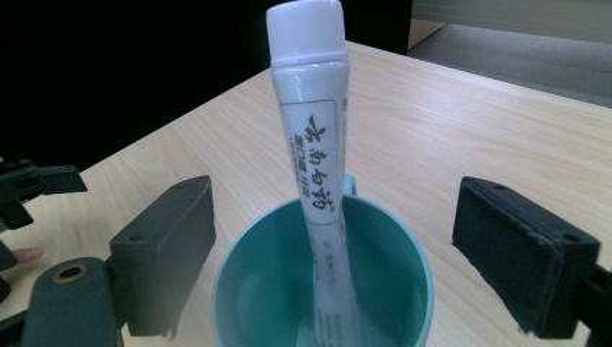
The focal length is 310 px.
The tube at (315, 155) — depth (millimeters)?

108 mm

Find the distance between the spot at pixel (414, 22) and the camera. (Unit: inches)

70.3 in

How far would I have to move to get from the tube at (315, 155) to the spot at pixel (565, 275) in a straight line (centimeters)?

7.2 cm

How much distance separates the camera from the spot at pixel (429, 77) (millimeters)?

389 mm

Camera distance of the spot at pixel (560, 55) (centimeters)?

150.6 cm

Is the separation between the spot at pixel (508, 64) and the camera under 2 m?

Yes

